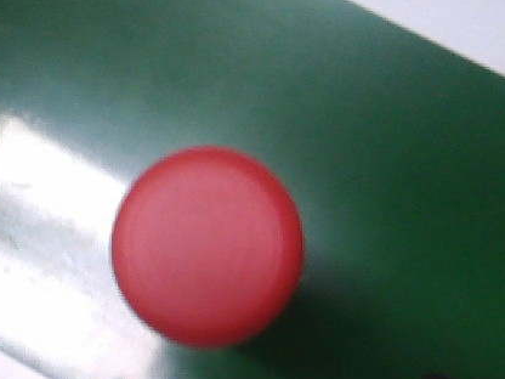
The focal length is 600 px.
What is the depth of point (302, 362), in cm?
18.7
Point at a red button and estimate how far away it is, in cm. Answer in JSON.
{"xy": [208, 237], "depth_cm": 9.8}
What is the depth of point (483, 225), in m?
0.19
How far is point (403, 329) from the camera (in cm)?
18.5
